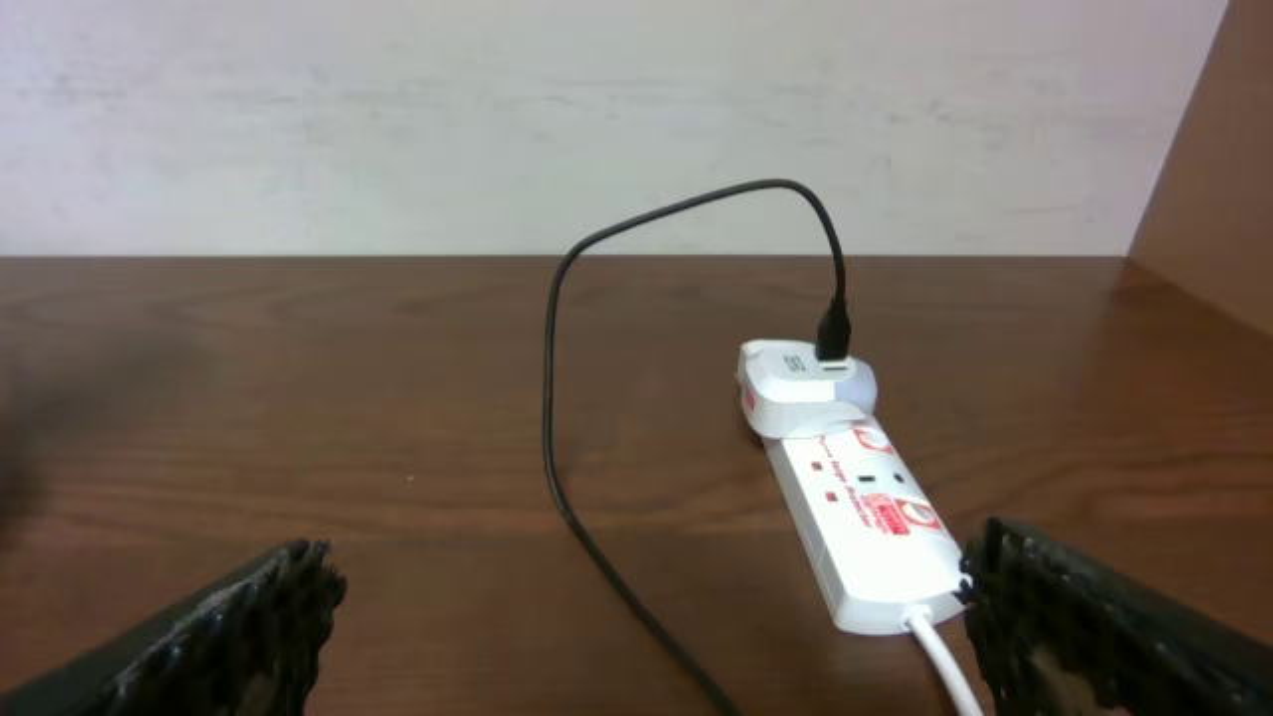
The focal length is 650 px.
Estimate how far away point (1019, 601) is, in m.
0.079
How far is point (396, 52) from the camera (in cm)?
51.0
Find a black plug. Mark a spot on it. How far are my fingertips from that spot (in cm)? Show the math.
Where the fingertips would meet: pixel (629, 591), depth ≈ 9.5 cm
Black plug: pixel (832, 327), depth ≈ 34.4 cm
Ahead = object depth - fingertip depth = 34.4 - 9.5 = 24.9 cm
Right of the fingertips ≈ 10.8 cm
Down from the fingertips ≈ -4.9 cm
Straight-line distance = sqrt(ahead^2 + right^2 + down^2) = sqrt(24.9^2 + 10.8^2 + (-4.9)^2) = 27.6 cm
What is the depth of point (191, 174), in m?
0.547
